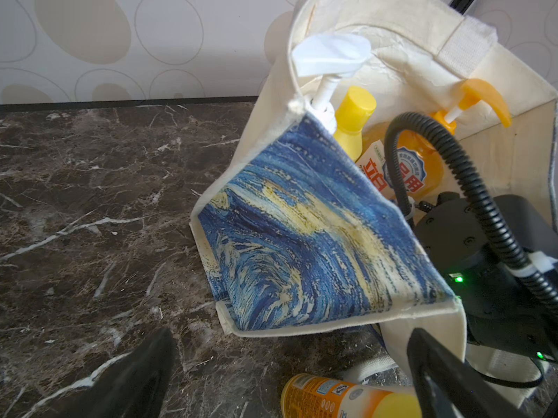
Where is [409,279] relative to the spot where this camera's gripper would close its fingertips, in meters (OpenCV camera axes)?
(0.059, -0.018, 0.016)

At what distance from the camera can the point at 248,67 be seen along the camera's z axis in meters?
0.500

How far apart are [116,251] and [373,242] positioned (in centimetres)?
32.3

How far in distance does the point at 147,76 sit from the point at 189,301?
38.1 centimetres

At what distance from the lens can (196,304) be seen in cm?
30.8

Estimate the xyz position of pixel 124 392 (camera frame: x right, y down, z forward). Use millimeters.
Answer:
(-45, 50, 70)

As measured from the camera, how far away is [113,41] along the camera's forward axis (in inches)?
14.85

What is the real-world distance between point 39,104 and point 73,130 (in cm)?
8.3

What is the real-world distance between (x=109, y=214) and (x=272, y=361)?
285mm

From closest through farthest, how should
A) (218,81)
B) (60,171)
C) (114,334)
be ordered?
(114,334) < (60,171) < (218,81)

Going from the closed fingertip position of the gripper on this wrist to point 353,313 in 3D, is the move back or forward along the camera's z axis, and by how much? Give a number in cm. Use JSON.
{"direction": "forward", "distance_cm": 5.1}

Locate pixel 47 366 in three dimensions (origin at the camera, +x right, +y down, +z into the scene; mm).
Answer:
(-233, 149, 249)

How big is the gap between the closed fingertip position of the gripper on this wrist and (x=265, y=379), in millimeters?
244

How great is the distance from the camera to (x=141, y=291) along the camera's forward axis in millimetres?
299

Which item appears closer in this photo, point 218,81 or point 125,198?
point 125,198

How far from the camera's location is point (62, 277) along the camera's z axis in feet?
0.936

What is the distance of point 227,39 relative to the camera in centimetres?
44.1

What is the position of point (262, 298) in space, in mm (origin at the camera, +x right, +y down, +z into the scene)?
(-16, 82, 231)

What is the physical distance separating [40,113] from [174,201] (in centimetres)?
23.8

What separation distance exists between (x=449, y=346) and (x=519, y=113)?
0.232 meters

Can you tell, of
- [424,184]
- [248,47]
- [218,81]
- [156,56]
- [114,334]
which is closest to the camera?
[424,184]

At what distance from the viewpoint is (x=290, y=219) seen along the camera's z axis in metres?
0.160

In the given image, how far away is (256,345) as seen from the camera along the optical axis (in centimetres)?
30.3

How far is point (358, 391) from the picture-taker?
0.166 m

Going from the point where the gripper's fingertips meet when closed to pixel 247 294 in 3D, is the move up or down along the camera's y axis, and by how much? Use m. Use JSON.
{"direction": "down", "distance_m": 0.036}

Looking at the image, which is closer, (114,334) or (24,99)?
(114,334)

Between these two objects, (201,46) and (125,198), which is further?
(201,46)
